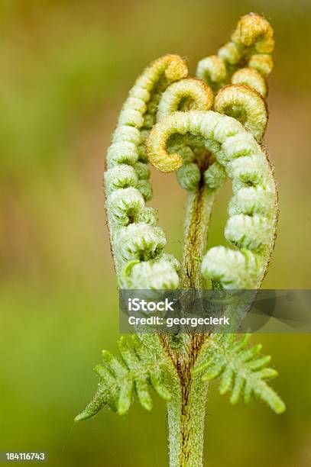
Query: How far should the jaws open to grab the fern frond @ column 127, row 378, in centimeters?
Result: approx. 1.2 cm
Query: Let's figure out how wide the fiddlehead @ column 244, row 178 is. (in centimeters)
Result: approx. 1.8 cm
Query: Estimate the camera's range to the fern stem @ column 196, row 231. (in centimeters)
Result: approx. 19.5 cm
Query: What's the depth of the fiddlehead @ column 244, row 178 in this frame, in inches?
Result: approx. 6.8 in
